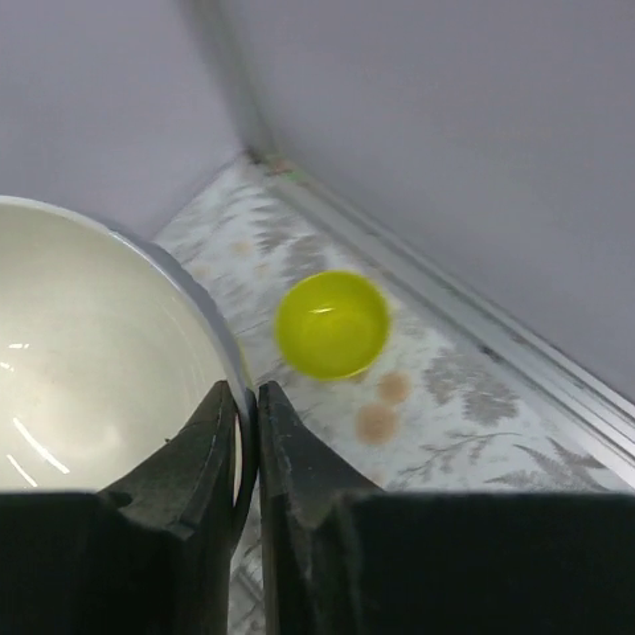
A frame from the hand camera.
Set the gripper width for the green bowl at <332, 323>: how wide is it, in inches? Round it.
4 in
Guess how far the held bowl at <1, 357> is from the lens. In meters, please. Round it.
0.18 m
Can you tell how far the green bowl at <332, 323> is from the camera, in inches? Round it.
24 in
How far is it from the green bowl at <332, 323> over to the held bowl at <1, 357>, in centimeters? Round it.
45 cm
